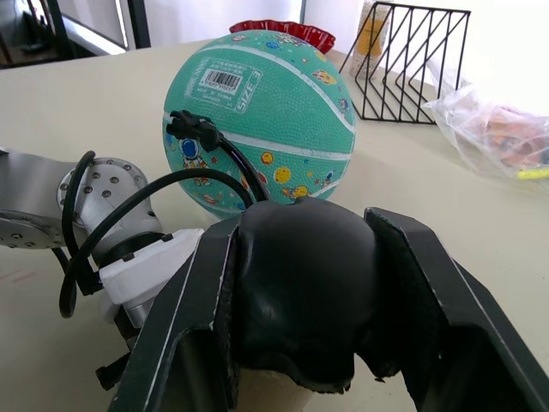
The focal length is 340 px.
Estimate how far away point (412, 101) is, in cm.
60.5
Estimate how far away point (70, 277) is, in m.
0.181
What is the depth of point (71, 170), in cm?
22.5
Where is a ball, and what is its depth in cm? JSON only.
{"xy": [268, 89], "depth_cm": 22.9}
